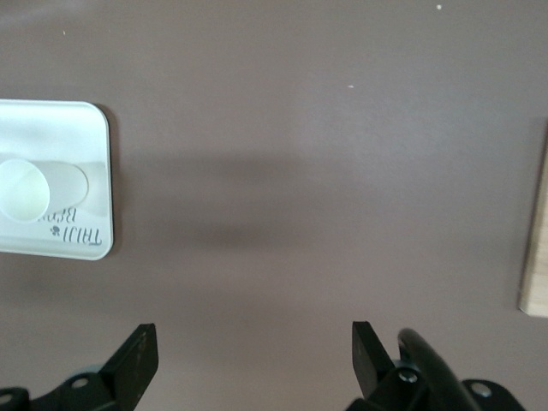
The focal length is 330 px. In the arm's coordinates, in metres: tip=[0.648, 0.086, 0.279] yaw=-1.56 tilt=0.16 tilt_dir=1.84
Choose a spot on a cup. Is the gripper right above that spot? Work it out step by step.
Cup: at (37, 188)
Where the gripper would land: (298, 219)
Offset right in the picture: about -0.334 m
Offset up in the picture: about 0.046 m
Picture right, in the arm's axes = (cos(yaw), sin(yaw)) = (cos(-1.56), sin(-1.56)) = (0.011, -1.000)
Picture up, in the arm's axes = (-sin(yaw), cos(yaw)) = (1.000, 0.011)
Move = offset right * picture right + offset up * picture up = -0.334 * (0.011, -1.000) + 0.046 * (1.000, 0.011) = (0.042, 0.335) m
New position = tip + move = (0.648, 0.086) + (0.042, 0.335) = (0.690, 0.421) m
Distance to move = sqrt(0.042^2 + 0.335^2) = 0.338 m
Lined up (within 0.02 m)? 0.338 >= 0.02, so no
